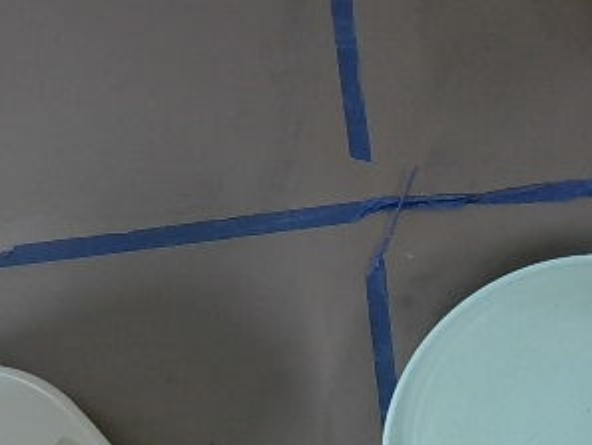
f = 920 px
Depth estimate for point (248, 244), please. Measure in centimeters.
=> About 44.5 centimeters.
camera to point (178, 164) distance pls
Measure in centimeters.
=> Point (178, 164) sits about 44.2 centimeters away.
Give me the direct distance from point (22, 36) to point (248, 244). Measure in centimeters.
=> Estimated: 14.1 centimeters.
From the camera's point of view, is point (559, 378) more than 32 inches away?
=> No.
